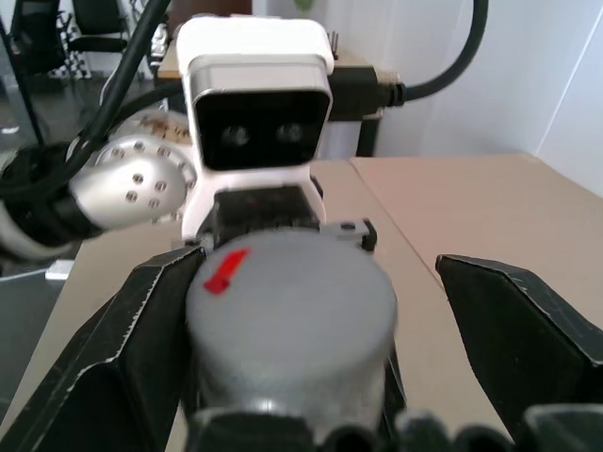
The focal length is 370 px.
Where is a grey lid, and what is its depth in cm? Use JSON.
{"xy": [306, 310], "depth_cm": 7.7}
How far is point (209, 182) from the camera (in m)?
0.140
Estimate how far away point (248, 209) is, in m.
0.137
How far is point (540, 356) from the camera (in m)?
0.065
